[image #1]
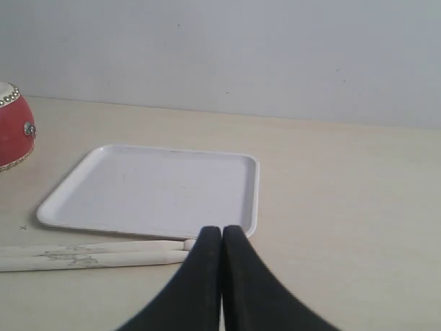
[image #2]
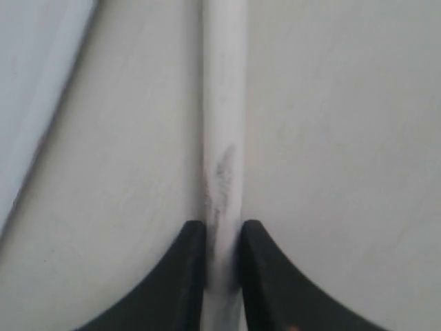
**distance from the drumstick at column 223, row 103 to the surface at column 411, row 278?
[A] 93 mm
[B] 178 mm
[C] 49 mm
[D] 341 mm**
[A] 93 mm

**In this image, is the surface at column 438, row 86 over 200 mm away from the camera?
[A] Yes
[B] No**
[B] No

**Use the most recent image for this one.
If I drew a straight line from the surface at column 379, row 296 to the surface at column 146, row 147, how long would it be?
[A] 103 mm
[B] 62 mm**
[A] 103 mm

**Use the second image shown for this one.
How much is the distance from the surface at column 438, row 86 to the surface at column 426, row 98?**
5 mm

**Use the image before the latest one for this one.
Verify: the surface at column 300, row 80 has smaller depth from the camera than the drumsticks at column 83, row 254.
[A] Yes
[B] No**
[B] No

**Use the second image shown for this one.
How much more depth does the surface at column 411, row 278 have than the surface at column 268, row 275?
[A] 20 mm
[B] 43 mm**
[B] 43 mm

